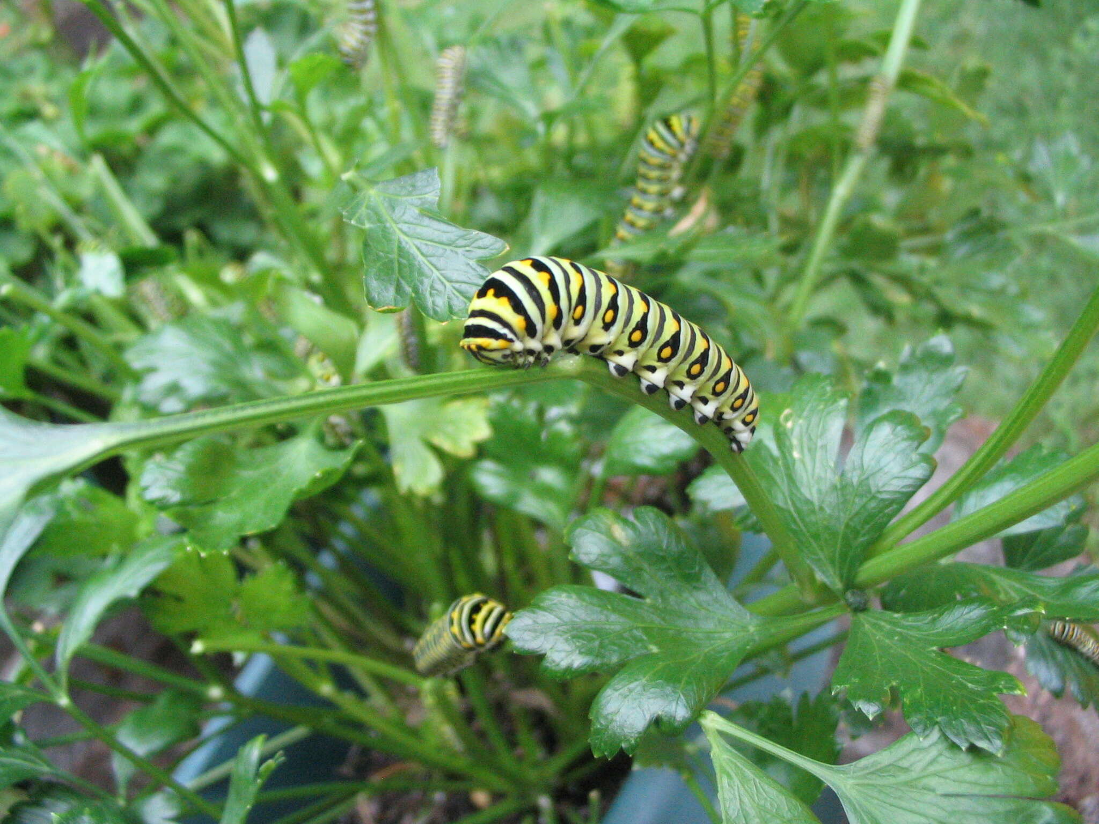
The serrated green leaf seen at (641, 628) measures 3 centimeters across.
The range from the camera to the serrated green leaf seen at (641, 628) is 14 centimeters.
